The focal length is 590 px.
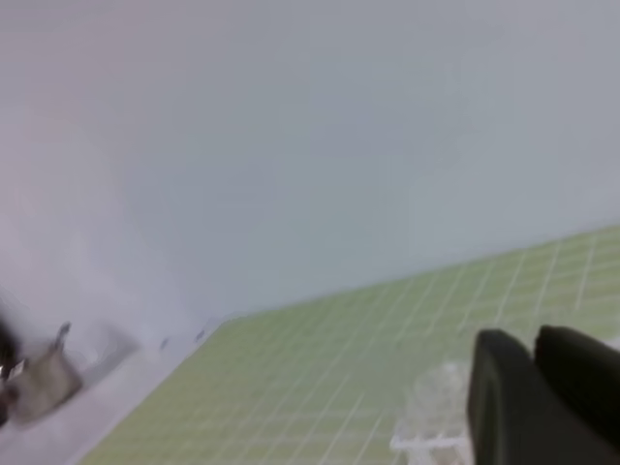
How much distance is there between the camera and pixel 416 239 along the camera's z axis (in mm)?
946

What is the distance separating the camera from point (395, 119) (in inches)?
33.80

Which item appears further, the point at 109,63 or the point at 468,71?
the point at 109,63

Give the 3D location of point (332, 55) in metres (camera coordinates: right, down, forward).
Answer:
(0.048, -0.281, 0.858)

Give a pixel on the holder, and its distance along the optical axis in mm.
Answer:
(431, 412), 469 mm

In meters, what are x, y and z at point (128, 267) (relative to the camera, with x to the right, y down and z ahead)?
(-0.394, 0.043, 1.361)

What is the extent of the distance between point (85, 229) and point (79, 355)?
478 mm

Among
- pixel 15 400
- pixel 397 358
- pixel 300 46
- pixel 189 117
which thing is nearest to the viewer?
pixel 397 358

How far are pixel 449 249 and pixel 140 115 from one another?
615 millimetres

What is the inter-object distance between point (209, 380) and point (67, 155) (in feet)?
1.99

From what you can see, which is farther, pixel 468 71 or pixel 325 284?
pixel 325 284

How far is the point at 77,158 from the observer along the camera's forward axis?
125.8cm

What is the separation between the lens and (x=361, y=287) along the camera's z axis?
3.413 ft

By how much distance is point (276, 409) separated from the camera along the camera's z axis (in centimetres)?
78.5

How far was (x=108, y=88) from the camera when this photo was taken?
3.658 ft

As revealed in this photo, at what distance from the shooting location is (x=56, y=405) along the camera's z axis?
1.39 metres

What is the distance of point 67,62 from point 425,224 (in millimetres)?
747

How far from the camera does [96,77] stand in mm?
1115
